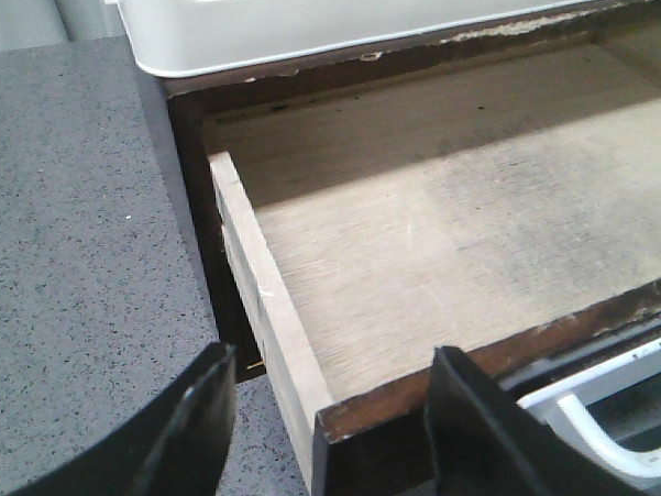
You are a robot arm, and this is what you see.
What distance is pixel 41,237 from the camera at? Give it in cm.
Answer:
Around 43.5 centimeters.
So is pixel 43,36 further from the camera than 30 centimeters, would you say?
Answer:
yes
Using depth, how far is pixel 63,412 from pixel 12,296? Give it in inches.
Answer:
Straight line: 4.3 inches.
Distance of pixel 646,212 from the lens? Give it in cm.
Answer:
Somewhere near 28.4 centimeters.
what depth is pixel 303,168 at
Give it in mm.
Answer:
Approximately 290 millimeters.
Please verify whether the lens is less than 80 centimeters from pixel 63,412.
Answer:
yes
